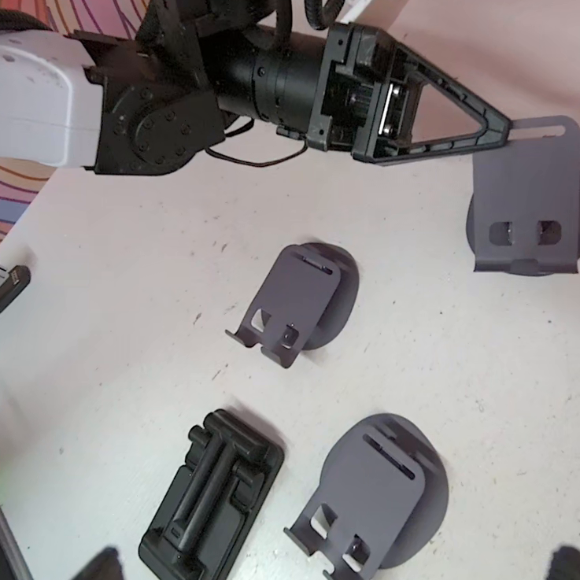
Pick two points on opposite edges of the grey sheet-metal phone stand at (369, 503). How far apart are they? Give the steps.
Actual span ≈ 9.8 cm
Edges: (311, 555), (432, 447)
Span in the image = √((432 − 311)² + (555 − 447)²) = 162 px
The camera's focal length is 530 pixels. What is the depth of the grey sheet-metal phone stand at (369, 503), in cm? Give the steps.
Distance from the camera = focal length × actual span ÷ span in the image = 530 × 9.8 ÷ 162 = 32.1 cm
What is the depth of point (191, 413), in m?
0.43
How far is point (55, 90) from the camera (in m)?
0.29
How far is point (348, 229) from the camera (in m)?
0.43
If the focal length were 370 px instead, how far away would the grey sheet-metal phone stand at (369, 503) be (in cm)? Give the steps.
Distance from the camera = focal length × actual span ÷ span in the image = 370 × 9.8 ÷ 162 = 22.4 cm
